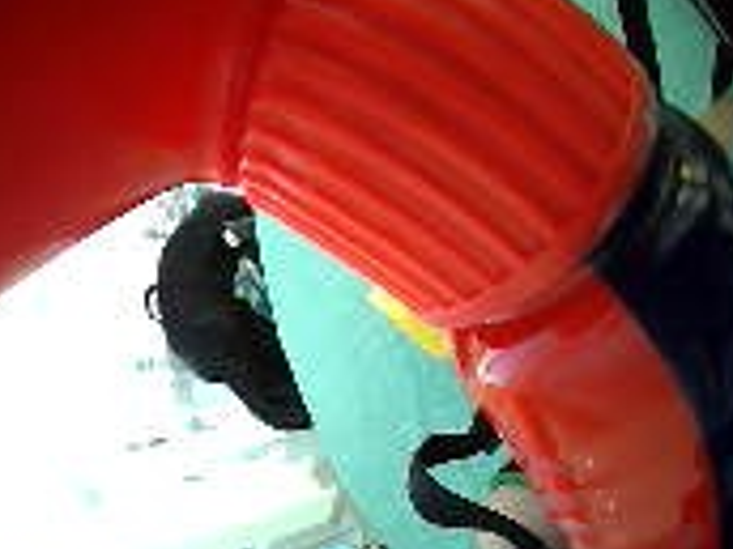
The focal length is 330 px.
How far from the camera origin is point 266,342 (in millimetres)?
693

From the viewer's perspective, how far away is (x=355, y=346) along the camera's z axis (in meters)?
0.325

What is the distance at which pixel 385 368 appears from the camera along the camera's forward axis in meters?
0.295

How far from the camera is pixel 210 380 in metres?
0.675

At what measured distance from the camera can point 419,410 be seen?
26.5 centimetres

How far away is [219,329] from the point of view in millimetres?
665

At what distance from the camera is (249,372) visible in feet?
2.199

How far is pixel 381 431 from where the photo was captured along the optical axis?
298 mm

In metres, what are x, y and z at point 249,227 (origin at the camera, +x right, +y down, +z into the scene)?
(-0.199, -0.087, 0.560)

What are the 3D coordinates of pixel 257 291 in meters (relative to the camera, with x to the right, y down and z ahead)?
(-0.228, 0.033, 0.684)

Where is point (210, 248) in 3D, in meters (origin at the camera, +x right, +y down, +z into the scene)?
(-0.348, -0.068, 0.706)

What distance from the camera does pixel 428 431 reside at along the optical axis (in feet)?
0.841
